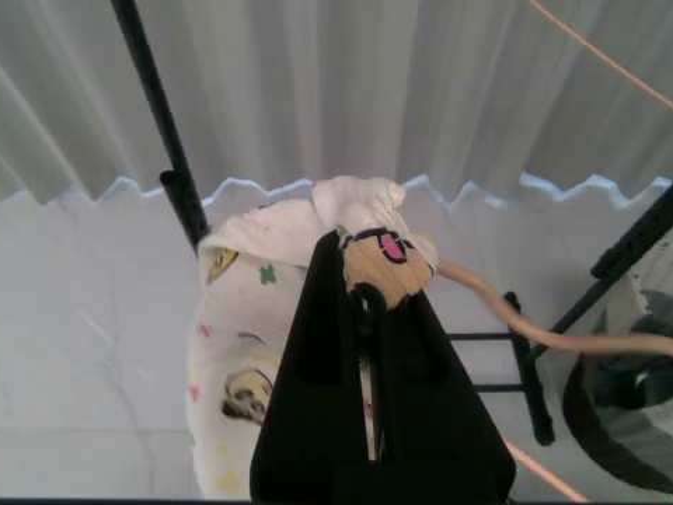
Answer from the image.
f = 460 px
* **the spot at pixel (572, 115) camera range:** 1.278 metres
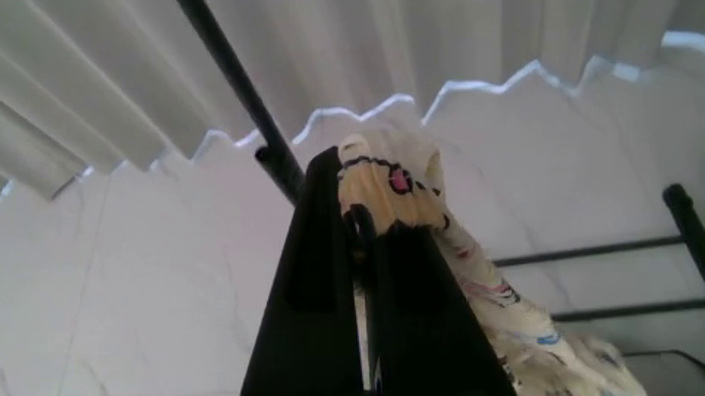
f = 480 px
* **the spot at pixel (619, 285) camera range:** 1.115 metres
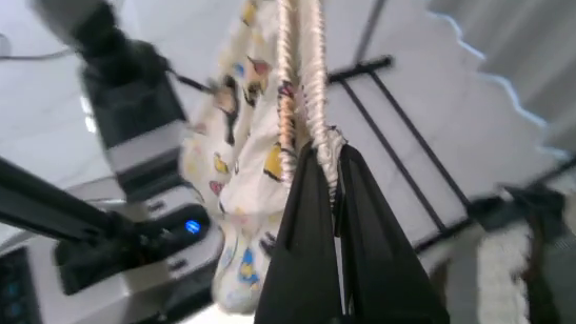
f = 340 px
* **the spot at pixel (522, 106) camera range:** 1.388 metres
